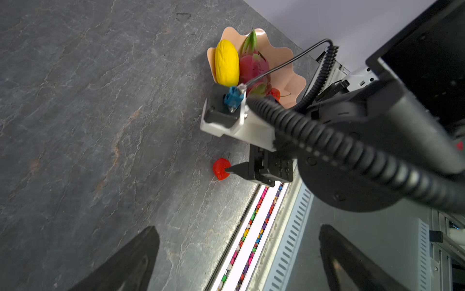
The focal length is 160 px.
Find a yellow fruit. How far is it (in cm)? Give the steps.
Position in the image: (226, 57)
Endpoints: (215, 63), (239, 62)
Size in the image = √((239 - 215)² + (63 - 62)²) = 24 px
Actual size ≈ 5.0 cm
Depth = focal length × actual size / size in the image = 160 × 5.0 / 24 = 33.3 cm
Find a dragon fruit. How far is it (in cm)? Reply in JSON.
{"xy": [254, 65], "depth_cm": 35.6}
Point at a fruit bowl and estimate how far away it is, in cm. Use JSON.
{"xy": [288, 82], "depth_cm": 44.5}
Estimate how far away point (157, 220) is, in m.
0.291
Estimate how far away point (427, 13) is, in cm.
10.7
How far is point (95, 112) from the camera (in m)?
0.317
